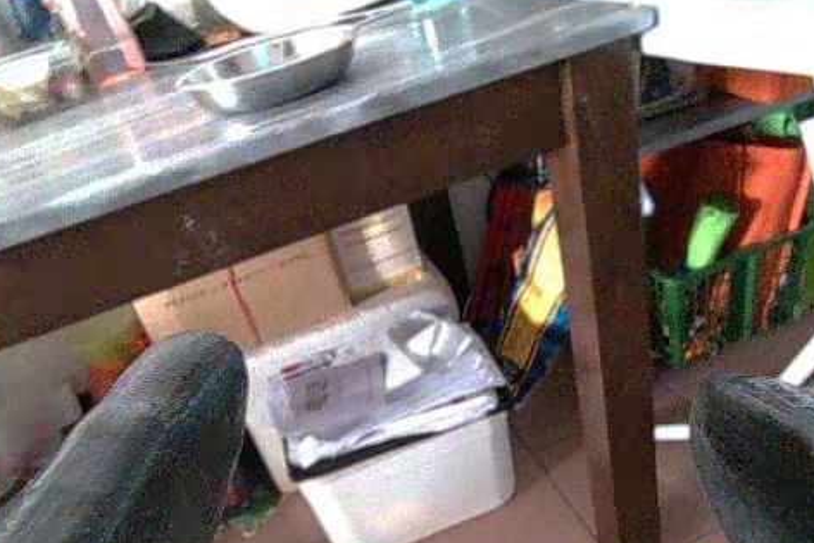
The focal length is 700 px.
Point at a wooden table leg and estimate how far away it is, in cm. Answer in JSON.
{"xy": [595, 173], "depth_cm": 62.6}
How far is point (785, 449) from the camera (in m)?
0.08
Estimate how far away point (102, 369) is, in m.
1.10
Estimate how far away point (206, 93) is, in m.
0.54
